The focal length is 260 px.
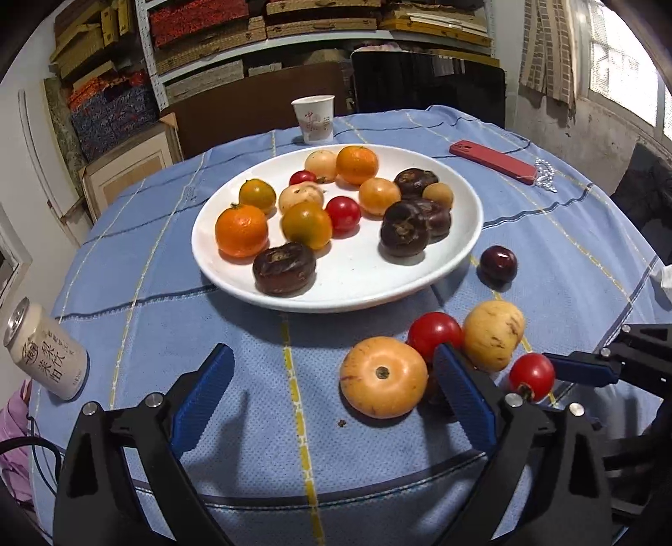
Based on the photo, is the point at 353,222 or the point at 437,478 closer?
the point at 437,478

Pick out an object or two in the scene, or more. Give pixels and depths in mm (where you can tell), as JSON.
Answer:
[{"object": "paper cup", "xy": [314, 119], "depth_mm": 369}, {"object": "red phone", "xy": [494, 162], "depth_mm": 305}, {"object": "small red tomato", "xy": [531, 376], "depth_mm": 96}, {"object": "drink can", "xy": [46, 349]}, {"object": "streaked yellow fruit", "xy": [494, 340], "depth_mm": 112}, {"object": "white plate", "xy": [357, 276], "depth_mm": 181}]

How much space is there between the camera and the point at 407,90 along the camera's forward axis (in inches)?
82.41

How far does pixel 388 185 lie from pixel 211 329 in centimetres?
18.7

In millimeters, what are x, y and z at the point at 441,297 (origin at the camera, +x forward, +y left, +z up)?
(169, -76, -15)

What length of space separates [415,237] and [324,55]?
1286 millimetres

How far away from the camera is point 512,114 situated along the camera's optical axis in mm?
1106

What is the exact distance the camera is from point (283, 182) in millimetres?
283

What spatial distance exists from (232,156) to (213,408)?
1.529 feet

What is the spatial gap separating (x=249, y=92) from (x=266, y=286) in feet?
3.87

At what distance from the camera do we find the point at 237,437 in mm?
120

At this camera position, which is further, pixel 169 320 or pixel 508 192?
pixel 508 192

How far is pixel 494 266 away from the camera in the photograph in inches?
6.32

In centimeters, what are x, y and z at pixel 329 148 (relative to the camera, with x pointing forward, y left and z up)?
(30.0, 0.4, 16.3)

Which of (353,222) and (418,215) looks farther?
(353,222)

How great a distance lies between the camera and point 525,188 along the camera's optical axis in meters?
0.27

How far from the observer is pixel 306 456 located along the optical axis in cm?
11.2

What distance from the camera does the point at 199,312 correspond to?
184 millimetres
